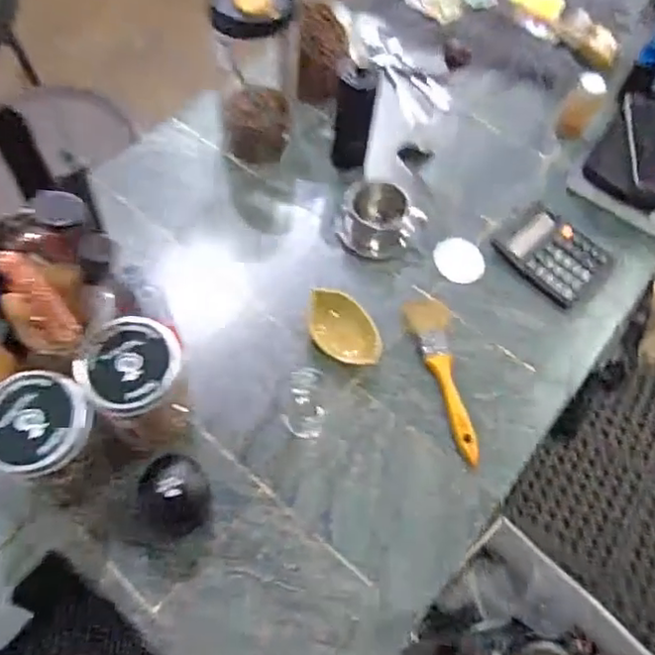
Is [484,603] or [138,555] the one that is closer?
[138,555]

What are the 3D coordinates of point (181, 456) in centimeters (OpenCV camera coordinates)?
(-14.9, 12.7, 64.3)

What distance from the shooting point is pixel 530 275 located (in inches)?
31.24

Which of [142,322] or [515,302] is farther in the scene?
[515,302]

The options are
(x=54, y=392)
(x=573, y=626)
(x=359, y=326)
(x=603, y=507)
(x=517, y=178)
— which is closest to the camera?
(x=54, y=392)

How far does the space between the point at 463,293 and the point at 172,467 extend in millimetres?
390

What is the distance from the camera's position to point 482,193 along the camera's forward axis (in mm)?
868

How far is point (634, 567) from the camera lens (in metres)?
1.64

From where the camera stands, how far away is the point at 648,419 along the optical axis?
1.81 metres

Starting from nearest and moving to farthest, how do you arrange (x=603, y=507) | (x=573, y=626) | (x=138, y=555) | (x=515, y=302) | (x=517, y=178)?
(x=138, y=555), (x=515, y=302), (x=517, y=178), (x=573, y=626), (x=603, y=507)

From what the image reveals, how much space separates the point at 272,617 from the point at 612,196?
2.155 ft

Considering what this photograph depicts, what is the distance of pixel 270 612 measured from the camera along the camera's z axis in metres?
0.60

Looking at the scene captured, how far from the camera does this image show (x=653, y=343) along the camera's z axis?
2234mm

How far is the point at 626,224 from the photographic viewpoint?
0.83 metres

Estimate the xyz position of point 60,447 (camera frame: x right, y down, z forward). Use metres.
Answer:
(-0.224, 0.098, 0.525)

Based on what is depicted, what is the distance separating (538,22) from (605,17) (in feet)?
0.45

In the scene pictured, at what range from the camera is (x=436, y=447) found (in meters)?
0.68

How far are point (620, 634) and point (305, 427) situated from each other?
23.72 inches

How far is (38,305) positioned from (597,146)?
0.73m

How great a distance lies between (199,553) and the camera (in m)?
0.61

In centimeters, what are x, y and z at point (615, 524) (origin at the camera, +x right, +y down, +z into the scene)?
(72.2, 48.8, 169.2)

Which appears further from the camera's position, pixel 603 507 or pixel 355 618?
pixel 603 507

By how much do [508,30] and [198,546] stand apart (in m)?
0.89
